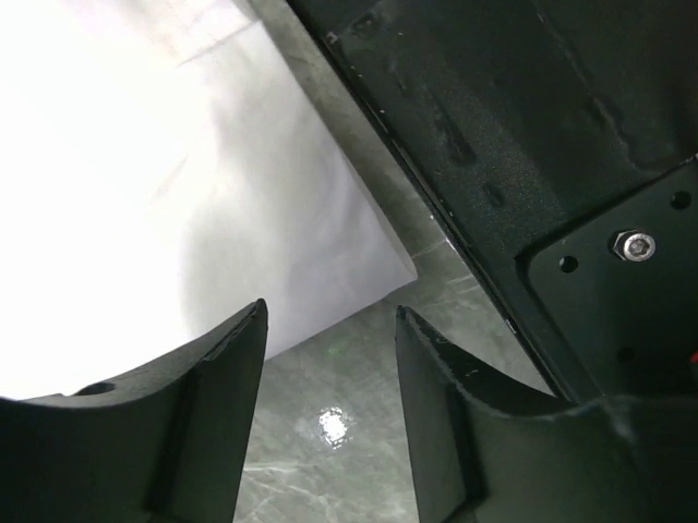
Question: depth of the spot at (269, 71)
Measure in centimetres.
Answer: 16.8 centimeters.

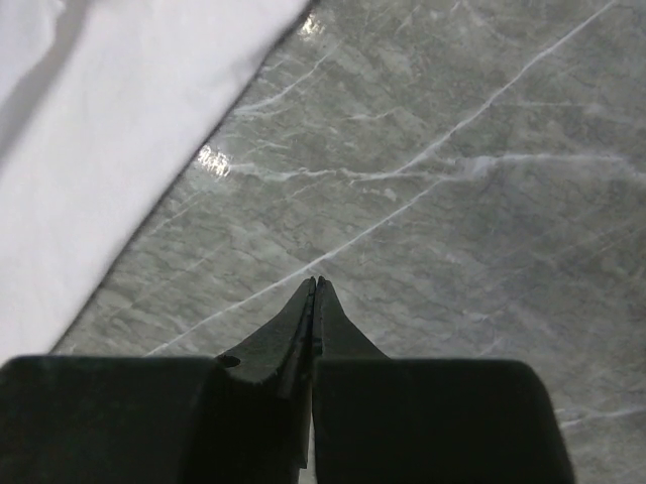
Question: depth of the spot at (346, 352)
Measure in centimetres.
Answer: 8.1 centimeters.

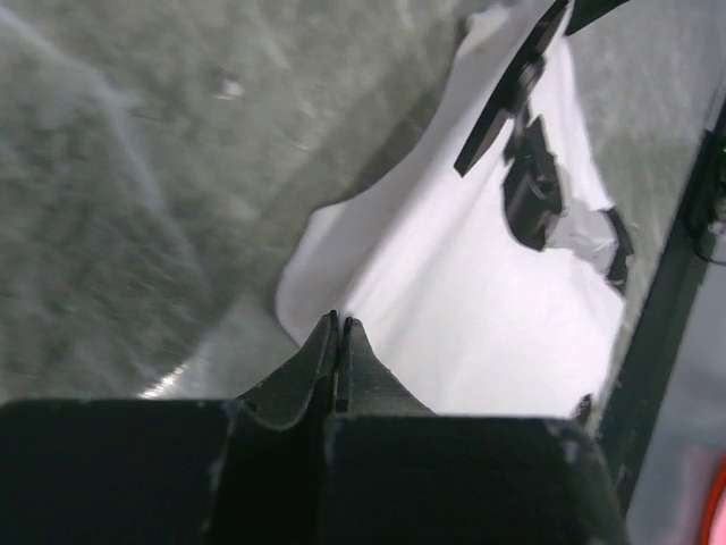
Question: depth of the spot at (346, 367)
Measure in centimetres.
Answer: 10.0 centimeters.

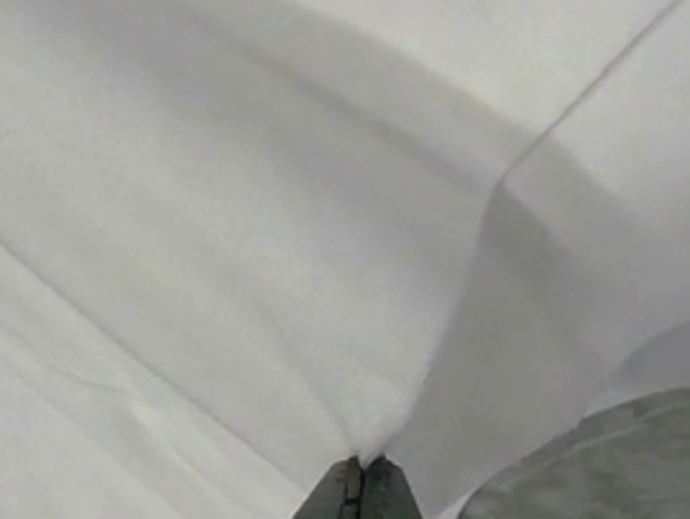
Question: depth of the spot at (468, 392)
Measure in centimetres.
Answer: 17.1 centimeters.

